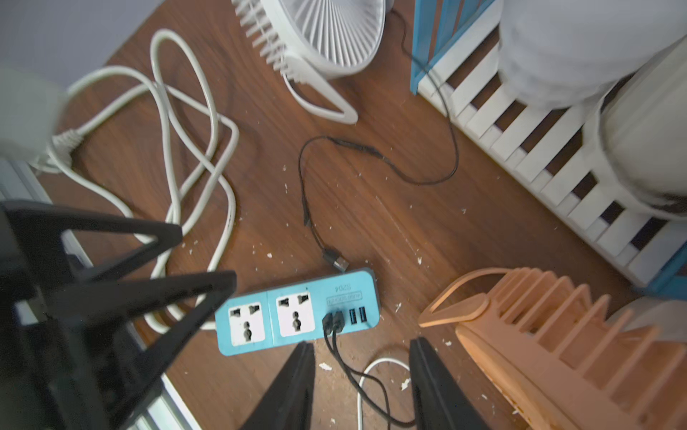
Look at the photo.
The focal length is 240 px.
- pixel <525, 364> distance from viewpoint (cm): 12.3
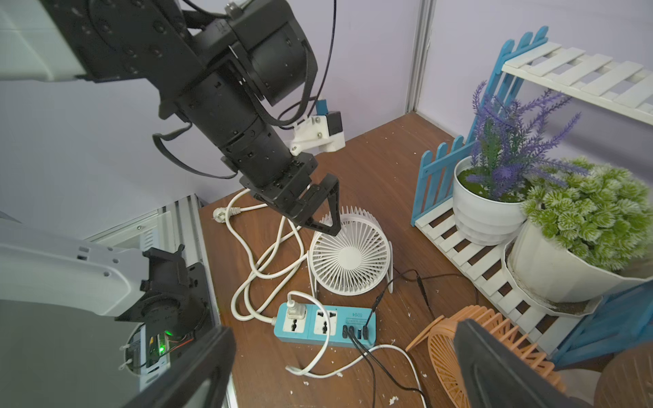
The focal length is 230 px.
- pixel <291, 250> distance from viewpoint (cm): 48.0
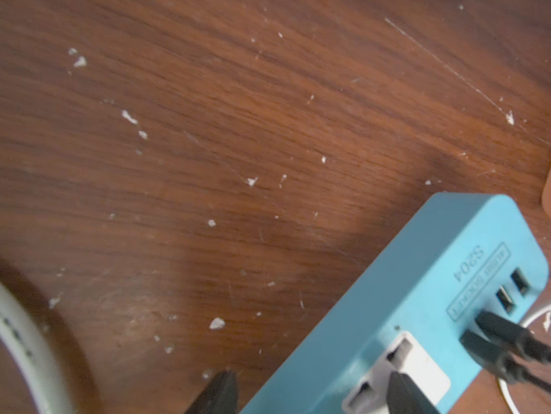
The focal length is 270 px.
- pixel <463, 81> distance from viewpoint (cm): 13.1
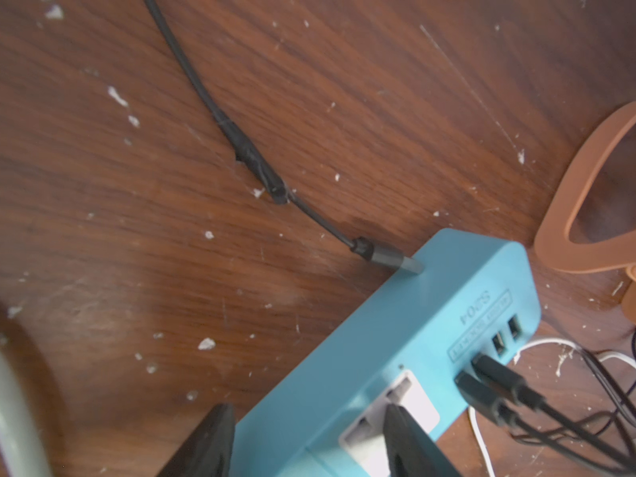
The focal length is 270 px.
- pixel <272, 24> distance from viewpoint (cm): 9.3
